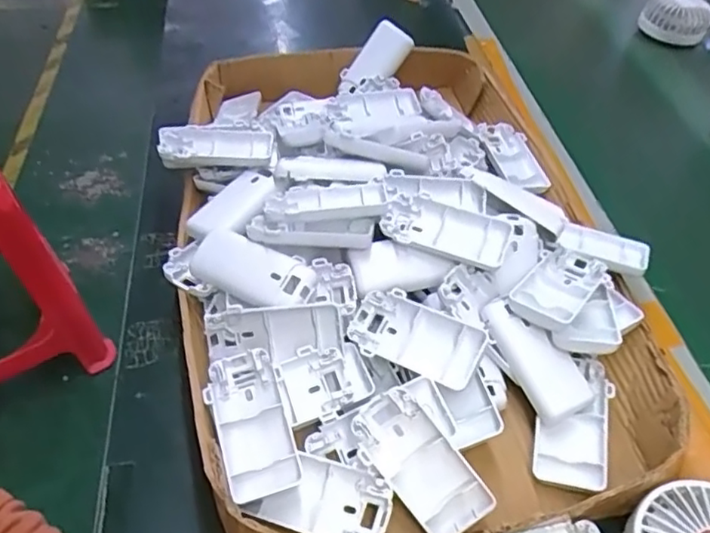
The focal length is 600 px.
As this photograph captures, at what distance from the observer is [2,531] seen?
0.286m

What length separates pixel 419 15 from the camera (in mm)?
909

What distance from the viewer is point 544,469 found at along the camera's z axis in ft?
1.291

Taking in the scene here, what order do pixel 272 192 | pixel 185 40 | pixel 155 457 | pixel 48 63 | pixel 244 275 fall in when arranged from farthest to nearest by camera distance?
1. pixel 48 63
2. pixel 185 40
3. pixel 272 192
4. pixel 244 275
5. pixel 155 457

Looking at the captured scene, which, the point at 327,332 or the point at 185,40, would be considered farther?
the point at 185,40

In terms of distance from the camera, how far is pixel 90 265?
4.688 feet

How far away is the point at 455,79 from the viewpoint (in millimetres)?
696

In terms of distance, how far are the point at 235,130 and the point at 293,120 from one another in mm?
98

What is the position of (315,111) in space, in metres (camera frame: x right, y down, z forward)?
(-0.040, -0.159, 0.625)

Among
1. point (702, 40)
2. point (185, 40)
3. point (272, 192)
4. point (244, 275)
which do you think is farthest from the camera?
point (702, 40)

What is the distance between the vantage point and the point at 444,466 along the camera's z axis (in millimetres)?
366

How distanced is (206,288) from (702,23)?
78.6 centimetres

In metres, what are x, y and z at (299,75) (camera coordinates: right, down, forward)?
(-0.062, -0.215, 0.686)

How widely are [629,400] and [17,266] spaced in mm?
991

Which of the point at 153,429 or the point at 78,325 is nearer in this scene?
the point at 153,429

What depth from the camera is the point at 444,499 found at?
0.364 metres

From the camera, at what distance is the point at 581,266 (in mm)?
479

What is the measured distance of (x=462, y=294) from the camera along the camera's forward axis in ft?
1.483

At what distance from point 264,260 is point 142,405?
0.137 meters

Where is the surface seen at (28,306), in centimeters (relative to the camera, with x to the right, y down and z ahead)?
(-70.8, 8.6, 129.5)

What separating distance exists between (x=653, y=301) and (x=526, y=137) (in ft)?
0.691

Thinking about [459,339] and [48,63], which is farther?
[48,63]

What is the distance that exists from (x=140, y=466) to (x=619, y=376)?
1.138 feet
